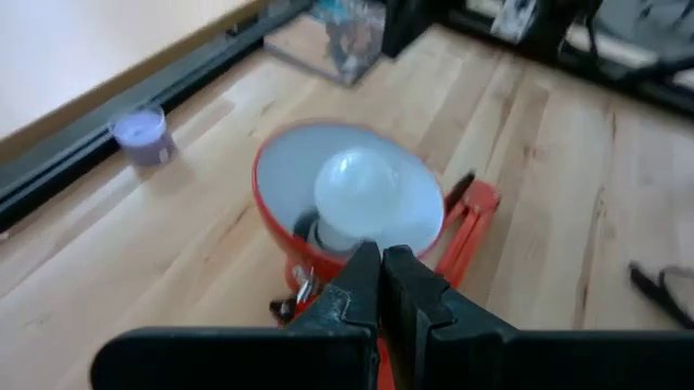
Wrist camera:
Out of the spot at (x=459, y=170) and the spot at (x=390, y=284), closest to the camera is the spot at (x=390, y=284).
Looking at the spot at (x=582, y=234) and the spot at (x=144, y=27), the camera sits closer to the spot at (x=582, y=234).
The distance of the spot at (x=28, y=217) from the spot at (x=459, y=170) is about 43.8 centimetres.
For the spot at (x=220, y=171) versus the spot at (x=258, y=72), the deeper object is the spot at (x=258, y=72).
